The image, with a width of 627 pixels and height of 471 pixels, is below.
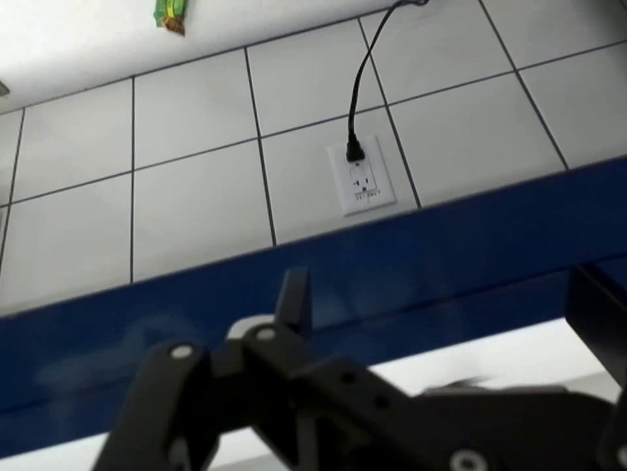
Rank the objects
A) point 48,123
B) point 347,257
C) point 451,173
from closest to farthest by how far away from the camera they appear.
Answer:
point 347,257 < point 451,173 < point 48,123

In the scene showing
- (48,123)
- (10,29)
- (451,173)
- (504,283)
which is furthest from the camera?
(48,123)

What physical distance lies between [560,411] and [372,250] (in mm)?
165

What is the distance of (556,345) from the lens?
0.266 metres

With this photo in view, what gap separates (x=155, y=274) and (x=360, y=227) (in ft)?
1.575

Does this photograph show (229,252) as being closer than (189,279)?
No

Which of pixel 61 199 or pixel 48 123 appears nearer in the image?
pixel 61 199

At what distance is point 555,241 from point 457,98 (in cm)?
52.3

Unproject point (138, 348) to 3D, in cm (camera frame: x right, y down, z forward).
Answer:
(-8.8, 5.7, 25.0)

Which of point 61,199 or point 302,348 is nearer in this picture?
point 302,348

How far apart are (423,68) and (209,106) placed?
350 mm

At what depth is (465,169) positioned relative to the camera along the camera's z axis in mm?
643

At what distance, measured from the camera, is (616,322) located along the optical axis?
12.3cm

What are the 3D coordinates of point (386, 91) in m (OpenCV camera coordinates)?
(0.113, -0.222, 0.729)

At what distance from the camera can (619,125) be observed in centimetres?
62.4

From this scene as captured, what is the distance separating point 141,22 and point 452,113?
19.85 inches

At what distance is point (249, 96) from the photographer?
781 mm

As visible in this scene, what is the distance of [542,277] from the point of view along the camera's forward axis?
0.729ft

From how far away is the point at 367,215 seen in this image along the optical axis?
0.640 metres

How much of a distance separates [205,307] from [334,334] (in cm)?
7.0

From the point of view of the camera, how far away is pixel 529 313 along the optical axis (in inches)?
8.52

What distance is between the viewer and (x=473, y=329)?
219mm

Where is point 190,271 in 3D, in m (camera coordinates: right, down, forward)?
(-0.066, 0.019, 0.264)
